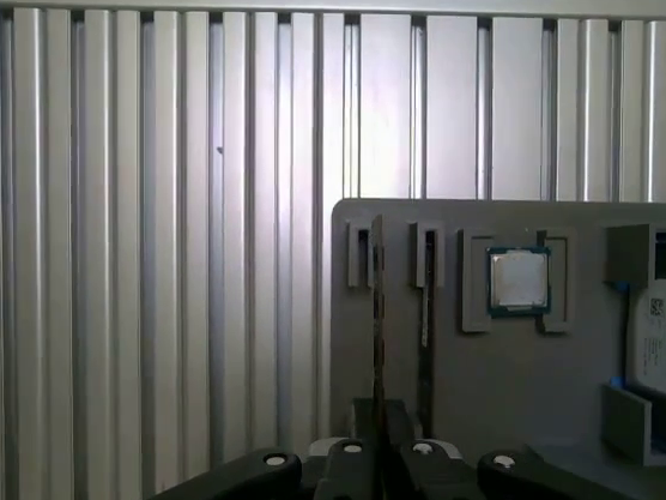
the chip at (519,281) camera depth (millimeters): 259
viewer distance to pixel (2,475) (millimeters): 274
pixel (665,452) depth value (millimeters): 232
distance camera to pixel (173,435) (millimeters): 275
pixel (241,398) distance from lens (millimeters): 276
